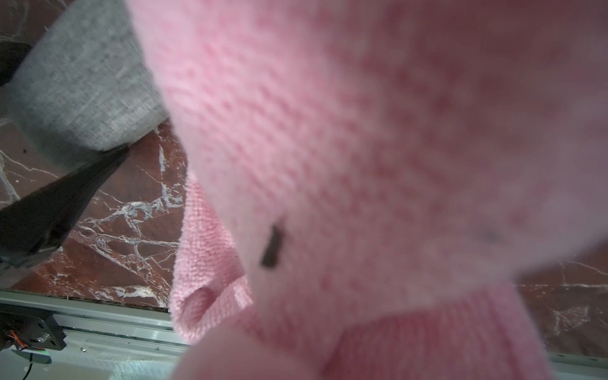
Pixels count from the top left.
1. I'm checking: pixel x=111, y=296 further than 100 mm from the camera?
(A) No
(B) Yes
B
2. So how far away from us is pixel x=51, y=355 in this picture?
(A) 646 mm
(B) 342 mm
B
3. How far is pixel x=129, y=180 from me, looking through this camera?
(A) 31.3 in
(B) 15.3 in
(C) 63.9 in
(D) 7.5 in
D
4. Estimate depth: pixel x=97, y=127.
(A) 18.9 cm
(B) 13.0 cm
B
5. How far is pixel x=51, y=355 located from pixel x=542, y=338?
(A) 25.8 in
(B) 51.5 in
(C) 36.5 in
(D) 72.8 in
A
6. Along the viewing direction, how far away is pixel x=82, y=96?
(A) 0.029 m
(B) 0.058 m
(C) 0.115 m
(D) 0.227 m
C
